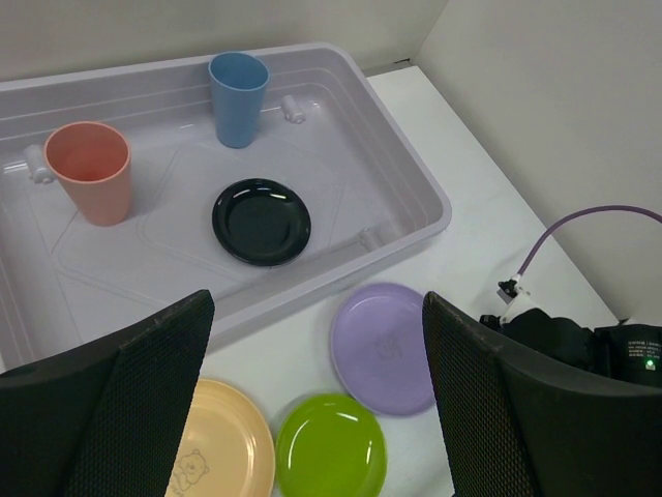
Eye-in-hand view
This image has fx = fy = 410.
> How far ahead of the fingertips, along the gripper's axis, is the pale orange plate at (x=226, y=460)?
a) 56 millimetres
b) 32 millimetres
b
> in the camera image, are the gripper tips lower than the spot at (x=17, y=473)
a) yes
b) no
b
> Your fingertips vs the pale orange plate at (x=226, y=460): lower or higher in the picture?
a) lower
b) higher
b
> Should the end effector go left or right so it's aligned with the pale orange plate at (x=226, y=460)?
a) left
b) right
a
